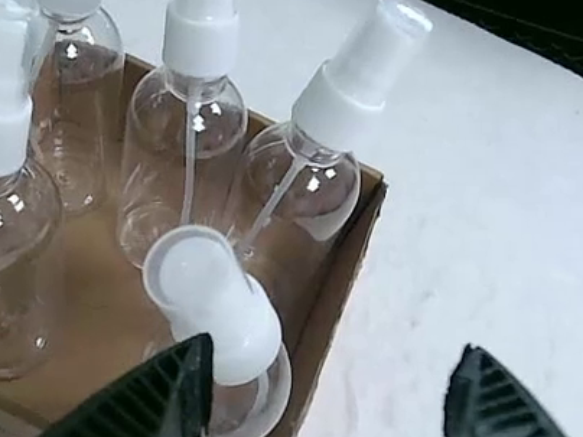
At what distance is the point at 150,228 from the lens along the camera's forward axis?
10.42 inches

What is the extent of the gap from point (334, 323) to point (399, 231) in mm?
107

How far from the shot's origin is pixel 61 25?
0.689ft

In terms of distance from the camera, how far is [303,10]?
0.39 meters

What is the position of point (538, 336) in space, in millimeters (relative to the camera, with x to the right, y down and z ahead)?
(116, 56, 312)

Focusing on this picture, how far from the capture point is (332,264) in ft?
0.92

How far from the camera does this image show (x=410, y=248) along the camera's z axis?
321 mm

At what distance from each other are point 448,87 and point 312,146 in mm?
212

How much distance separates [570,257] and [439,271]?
3.03 inches

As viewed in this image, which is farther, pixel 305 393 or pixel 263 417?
pixel 305 393

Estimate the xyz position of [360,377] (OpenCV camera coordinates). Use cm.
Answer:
(2.9, 6.8, 27.7)

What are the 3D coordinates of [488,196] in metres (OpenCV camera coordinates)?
(0.104, -0.011, 0.352)

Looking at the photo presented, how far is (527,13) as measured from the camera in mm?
530

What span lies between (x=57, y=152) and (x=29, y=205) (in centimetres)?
9.0

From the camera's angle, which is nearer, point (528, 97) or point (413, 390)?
point (413, 390)

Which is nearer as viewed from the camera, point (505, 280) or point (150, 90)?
point (150, 90)

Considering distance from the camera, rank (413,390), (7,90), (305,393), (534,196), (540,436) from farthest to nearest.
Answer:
(534,196) → (413,390) → (305,393) → (7,90) → (540,436)

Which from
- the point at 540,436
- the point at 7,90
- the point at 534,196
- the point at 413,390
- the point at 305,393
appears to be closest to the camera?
the point at 540,436

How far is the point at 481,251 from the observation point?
1.087 feet

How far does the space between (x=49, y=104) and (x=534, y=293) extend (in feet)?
0.79

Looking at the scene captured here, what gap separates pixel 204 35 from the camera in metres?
0.19

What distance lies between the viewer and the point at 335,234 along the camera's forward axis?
0.23 metres

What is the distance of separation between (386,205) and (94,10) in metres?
0.17
